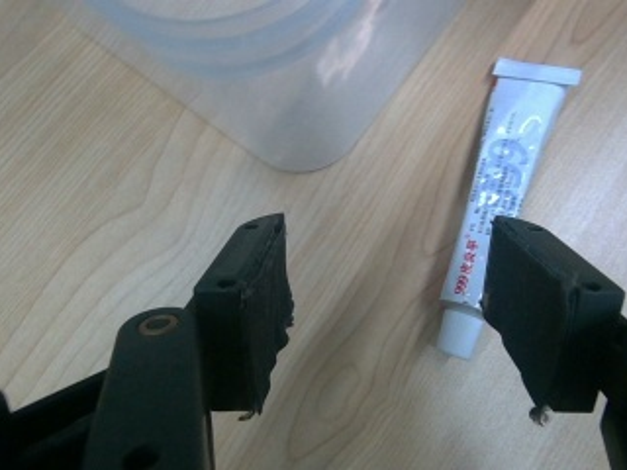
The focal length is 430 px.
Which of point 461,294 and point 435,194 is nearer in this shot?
point 461,294

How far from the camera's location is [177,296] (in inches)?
7.50

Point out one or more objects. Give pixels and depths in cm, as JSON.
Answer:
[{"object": "tube", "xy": [502, 185], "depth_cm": 16.0}]

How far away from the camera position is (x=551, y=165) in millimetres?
172

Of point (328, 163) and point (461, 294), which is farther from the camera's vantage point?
point (328, 163)

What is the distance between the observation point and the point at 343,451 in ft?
0.55

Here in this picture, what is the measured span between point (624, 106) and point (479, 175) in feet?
0.24

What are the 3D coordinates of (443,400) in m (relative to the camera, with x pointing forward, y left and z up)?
(0.164, -0.052, -0.066)

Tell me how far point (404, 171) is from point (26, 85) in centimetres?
19.2

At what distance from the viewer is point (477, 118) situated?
0.595 ft

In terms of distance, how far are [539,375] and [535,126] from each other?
122 mm

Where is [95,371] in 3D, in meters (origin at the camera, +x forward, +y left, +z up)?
(0.191, 0.094, -0.059)

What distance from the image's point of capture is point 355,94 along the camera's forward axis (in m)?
0.19

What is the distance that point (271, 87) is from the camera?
0.655 feet

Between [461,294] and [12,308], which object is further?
[12,308]

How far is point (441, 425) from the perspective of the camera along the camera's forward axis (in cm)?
16.3

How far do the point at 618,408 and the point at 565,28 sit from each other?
0.18 metres

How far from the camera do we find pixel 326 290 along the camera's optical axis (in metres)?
0.18
